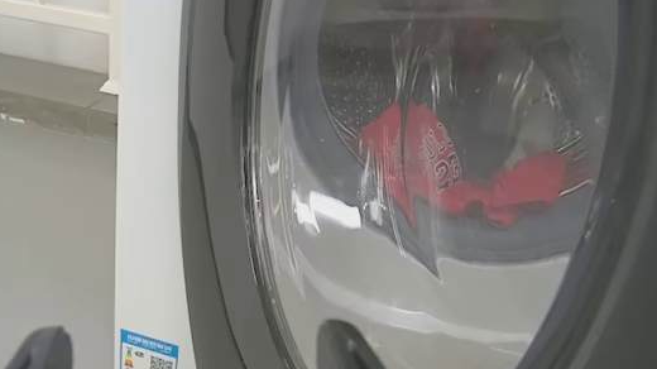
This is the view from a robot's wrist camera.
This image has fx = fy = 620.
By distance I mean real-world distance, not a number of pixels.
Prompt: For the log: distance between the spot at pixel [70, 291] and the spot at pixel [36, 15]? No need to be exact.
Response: The distance separating the spot at pixel [70, 291] and the spot at pixel [36, 15] is roughly 678 mm.

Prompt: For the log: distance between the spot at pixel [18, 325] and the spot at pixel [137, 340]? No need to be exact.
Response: The distance separating the spot at pixel [18, 325] and the spot at pixel [137, 340] is roughly 197 mm.

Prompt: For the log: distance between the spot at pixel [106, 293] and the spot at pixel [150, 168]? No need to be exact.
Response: The distance separating the spot at pixel [106, 293] and the spot at pixel [150, 168] is roughly 338 mm.

